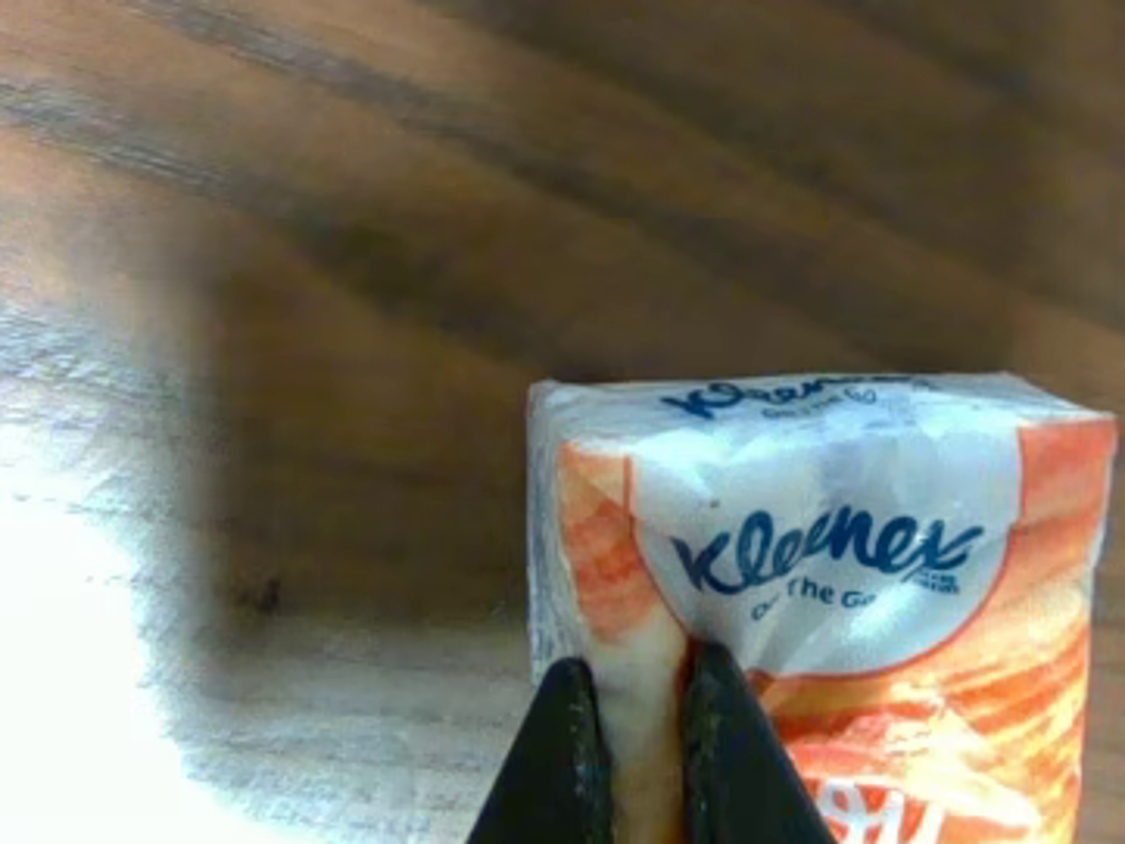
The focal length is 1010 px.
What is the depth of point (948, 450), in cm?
10.2
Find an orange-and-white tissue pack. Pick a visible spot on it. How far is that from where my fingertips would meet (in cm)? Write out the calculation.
Where the fingertips would meet: pixel (618, 747), depth ≈ 9.5 cm
Orange-and-white tissue pack: pixel (833, 521), depth ≈ 10.0 cm
Forward = object depth − fingertip depth = 10.0 − 9.5 = 0.5 cm
Right of the fingertips ≈ 2.1 cm
Down from the fingertips ≈ -2.0 cm
Distance = √(forward² + right² + down²) = √(0.5² + 2.1² + (-2.0)²) = 2.9 cm
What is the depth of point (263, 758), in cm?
10.3
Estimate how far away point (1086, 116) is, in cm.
11.6
